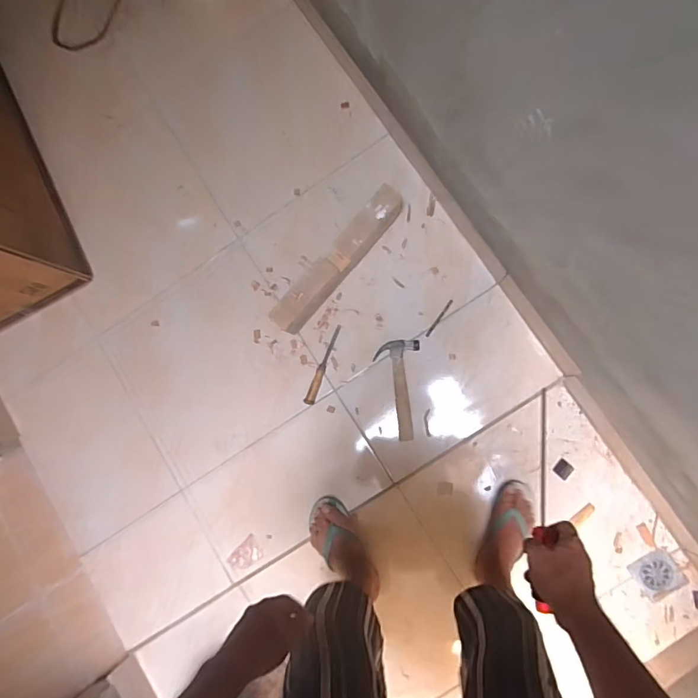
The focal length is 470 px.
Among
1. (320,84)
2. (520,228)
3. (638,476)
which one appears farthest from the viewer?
(320,84)

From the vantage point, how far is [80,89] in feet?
4.54

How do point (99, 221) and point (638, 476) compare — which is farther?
point (99, 221)

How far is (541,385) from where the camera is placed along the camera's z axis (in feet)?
3.76

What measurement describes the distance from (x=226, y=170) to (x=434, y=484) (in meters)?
1.02

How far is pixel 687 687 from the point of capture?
988 millimetres

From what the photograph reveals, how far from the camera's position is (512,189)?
32.11 inches

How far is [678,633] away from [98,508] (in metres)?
1.51

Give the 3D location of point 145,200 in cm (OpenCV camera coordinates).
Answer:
(-57.8, -42.1, 132.2)

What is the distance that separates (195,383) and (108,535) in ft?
1.61

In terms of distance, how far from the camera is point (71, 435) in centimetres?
129.7

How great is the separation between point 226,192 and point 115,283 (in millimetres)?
406

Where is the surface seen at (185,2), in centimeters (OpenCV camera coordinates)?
(-46.9, -99.1, 133.3)

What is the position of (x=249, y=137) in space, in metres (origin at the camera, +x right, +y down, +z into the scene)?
(-0.276, -0.589, 1.295)

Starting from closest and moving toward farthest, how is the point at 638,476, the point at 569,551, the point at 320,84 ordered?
the point at 569,551 → the point at 638,476 → the point at 320,84

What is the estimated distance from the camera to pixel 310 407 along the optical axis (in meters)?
1.21

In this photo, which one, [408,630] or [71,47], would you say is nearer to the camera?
[408,630]

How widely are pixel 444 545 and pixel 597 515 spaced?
15.20 inches

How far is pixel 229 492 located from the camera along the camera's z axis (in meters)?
1.23

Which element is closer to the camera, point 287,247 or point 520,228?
point 520,228

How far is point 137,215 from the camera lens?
1.32 metres

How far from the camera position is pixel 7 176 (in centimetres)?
115.1

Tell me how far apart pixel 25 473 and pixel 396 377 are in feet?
3.71
